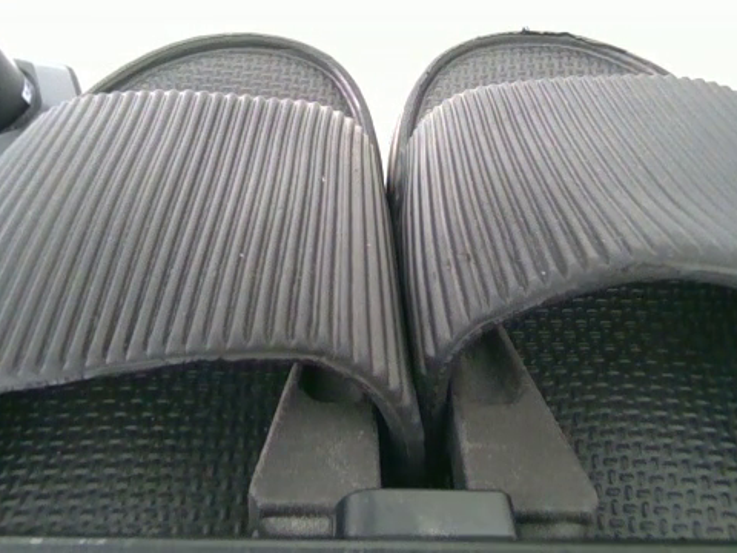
<question>How far away from the viewer does point [258, 63] sit? Give it in centimetres.</question>
<answer>Approx. 13.8 cm</answer>
<question>I'd like the distance from the camera to point [255, 86]. Give it in centimetres.</question>
<answer>Approx. 13.3 cm</answer>
<question>Tell me the distance between point [255, 86] and point [333, 97]. Give it in centimetres.</question>
<answer>Approx. 2.2 cm</answer>
<question>Give me the range from the camera to point [9, 109]. Give it in centimetres.</question>
<answer>Approx. 35.5 cm</answer>
<question>Which has the lower depth value, point [333, 97] or point [562, 56]?</question>
<answer>Point [333, 97]</answer>
<question>Based on this photo, what's the distance between point [290, 76] and point [220, 52]? Give it in centimetres.</question>
<answer>Approx. 2.2 cm</answer>
<question>Can you tell how far point [290, 76] is from the camera? Give it in centimetres.</question>
<answer>Approx. 13.6 cm</answer>
<question>Quick check: how far is point [562, 56] from point [258, 63]? Give it in centimetres.</question>
<answer>Approx. 9.2 cm</answer>
